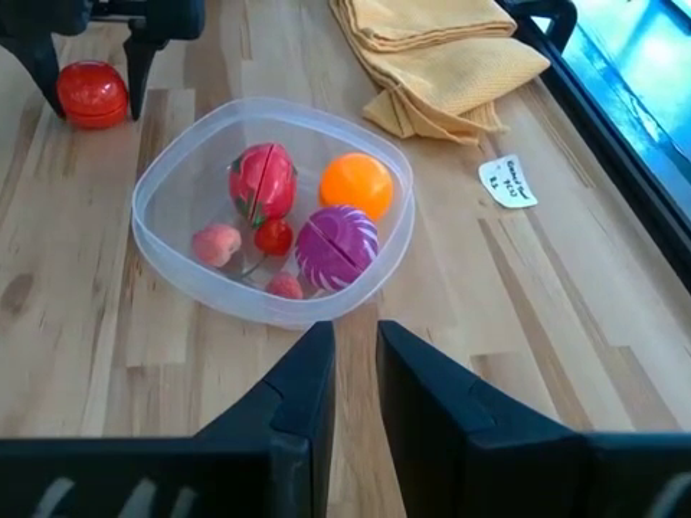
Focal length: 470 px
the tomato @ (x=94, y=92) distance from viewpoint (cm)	38.0
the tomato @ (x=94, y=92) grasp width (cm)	5.2
